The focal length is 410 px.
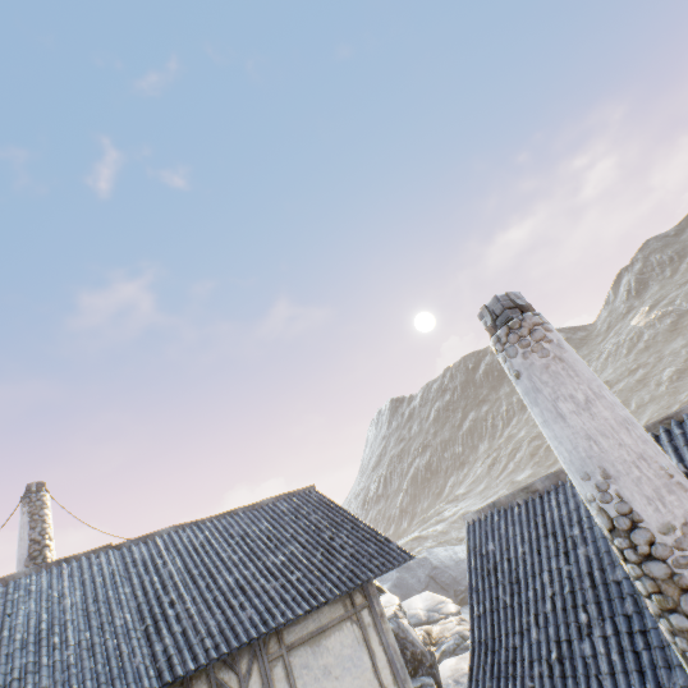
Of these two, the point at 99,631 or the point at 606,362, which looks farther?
the point at 606,362

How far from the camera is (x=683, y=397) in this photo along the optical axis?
150ft

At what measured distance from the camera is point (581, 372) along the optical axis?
449 centimetres

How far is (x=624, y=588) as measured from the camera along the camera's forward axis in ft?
19.0

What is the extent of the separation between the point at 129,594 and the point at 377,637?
5404 mm

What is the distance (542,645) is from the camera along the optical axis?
649 cm

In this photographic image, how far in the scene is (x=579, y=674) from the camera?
5.78m

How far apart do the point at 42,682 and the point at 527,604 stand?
7.93m

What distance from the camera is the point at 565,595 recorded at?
6.54m

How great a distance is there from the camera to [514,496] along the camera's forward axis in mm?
8416

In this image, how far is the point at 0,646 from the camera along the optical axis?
753cm

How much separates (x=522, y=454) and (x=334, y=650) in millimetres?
64940

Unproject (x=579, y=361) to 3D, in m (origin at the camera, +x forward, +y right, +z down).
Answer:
(4.62, 2.67, 0.19)

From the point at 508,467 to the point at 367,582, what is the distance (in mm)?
65036

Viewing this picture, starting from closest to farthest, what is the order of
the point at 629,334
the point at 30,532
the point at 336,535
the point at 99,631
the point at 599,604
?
the point at 599,604 → the point at 99,631 → the point at 336,535 → the point at 30,532 → the point at 629,334

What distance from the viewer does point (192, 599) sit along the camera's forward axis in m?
8.74

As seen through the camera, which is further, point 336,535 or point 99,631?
point 336,535

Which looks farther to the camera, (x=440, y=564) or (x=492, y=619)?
(x=440, y=564)

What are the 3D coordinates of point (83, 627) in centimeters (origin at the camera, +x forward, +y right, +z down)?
(796, -487, 529)

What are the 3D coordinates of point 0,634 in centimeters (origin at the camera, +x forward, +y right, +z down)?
(782, -630, 532)

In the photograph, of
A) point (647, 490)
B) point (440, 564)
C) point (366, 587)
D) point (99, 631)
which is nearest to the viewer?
point (647, 490)

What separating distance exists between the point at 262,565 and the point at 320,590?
165 centimetres

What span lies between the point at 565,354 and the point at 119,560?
10751mm
